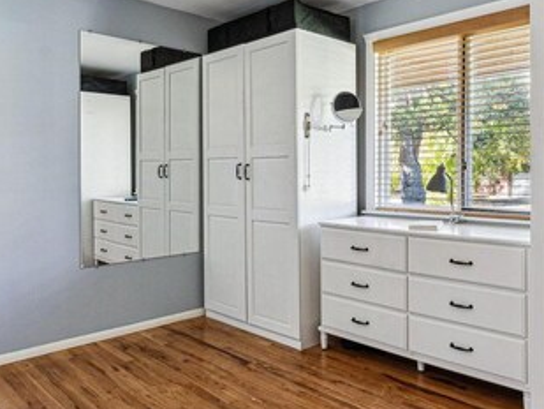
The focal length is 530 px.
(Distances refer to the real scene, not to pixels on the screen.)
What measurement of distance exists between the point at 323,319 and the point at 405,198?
102cm

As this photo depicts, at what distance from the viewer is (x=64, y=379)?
298 cm

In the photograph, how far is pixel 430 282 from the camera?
9.33ft

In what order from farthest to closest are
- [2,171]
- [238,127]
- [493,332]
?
[238,127]
[2,171]
[493,332]

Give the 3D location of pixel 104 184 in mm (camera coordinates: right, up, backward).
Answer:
(-1109, 136, -3614)

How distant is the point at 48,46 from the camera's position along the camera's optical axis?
3.36 meters

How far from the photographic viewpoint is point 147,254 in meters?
3.86

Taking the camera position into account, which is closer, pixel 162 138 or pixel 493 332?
pixel 493 332

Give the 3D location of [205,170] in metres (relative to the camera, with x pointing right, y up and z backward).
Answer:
(-0.50, 0.26, -4.10)

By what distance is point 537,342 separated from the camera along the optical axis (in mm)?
2243

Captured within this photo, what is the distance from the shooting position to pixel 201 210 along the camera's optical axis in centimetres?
416

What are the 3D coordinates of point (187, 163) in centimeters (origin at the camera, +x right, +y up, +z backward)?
(-63, 31, -404)

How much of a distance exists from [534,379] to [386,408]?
69 centimetres

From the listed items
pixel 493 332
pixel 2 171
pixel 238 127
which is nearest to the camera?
pixel 493 332

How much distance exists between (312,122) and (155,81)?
1217 mm

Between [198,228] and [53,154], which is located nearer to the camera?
[53,154]

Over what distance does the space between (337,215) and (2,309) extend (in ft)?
7.06

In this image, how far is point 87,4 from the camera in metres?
3.53

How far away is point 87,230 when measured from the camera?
3559mm

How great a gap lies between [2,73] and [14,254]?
1.07m

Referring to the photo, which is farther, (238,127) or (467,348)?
(238,127)

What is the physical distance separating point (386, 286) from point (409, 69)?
154 centimetres

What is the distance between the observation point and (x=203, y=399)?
2.69 metres
